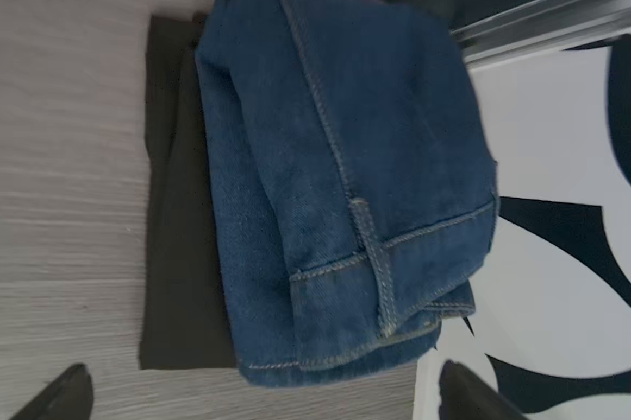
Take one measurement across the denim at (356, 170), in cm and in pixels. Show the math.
Actual span ≈ 19.1 cm
Edge pixels: (212, 187), (490, 156)
Span in pixels = √((490 - 212)² + (187 - 156)²) = 280 px
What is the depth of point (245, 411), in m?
0.267
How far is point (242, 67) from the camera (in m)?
0.210
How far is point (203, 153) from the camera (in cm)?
23.7
